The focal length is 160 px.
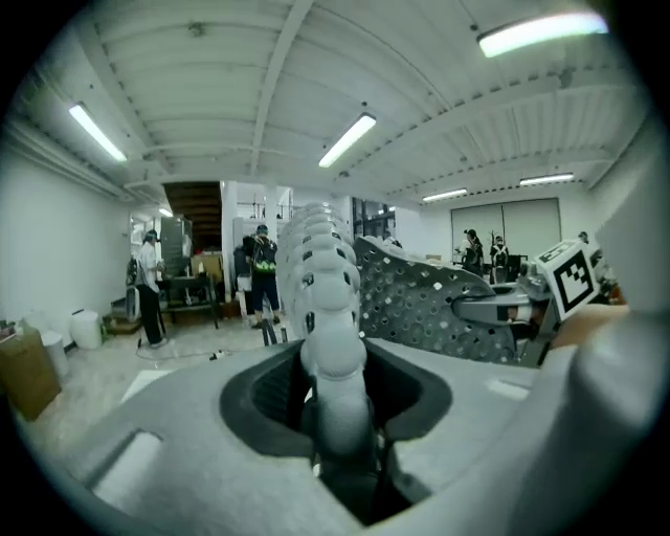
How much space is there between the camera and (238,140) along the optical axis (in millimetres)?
1767

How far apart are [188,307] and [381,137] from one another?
13.287ft

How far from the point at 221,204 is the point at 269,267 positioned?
2426mm

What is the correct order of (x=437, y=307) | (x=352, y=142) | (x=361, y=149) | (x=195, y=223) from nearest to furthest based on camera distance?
1. (x=437, y=307)
2. (x=352, y=142)
3. (x=361, y=149)
4. (x=195, y=223)

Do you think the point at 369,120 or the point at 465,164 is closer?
the point at 369,120

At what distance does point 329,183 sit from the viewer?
3.494 m

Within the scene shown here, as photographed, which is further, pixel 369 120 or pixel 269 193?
pixel 269 193

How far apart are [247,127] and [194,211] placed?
249.4 centimetres

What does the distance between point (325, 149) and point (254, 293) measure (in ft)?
8.381

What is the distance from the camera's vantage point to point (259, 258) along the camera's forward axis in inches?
80.11

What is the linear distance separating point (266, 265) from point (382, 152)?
2519 mm

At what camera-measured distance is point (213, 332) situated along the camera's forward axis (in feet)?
6.658

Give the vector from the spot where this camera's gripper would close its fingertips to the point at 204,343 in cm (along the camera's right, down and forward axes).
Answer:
(-182.0, 106.0, 160.4)

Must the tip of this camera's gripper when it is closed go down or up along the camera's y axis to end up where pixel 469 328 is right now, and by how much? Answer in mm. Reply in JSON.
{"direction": "down", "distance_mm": 27}

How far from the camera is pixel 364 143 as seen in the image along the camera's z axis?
2.121 meters

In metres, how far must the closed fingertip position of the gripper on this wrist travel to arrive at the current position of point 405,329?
0.136

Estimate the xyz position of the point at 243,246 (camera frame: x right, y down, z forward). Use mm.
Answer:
(-1825, -367, 2927)

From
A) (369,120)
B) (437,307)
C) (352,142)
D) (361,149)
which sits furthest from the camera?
(361,149)

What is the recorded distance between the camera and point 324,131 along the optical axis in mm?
1828

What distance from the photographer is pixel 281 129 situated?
170.7 centimetres

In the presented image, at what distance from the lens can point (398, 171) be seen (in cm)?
292.5

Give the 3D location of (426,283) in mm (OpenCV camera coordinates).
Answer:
(122, 24, 190)

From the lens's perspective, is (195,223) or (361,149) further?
(195,223)

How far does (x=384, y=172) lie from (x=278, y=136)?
7.271 ft

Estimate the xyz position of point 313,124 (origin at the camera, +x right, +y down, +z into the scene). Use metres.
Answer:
(-0.269, -1.858, 1.668)

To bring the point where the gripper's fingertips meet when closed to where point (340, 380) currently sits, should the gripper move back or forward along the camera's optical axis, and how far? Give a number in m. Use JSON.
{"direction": "back", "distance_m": 0.041}

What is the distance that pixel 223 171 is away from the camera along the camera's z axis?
7.562 ft
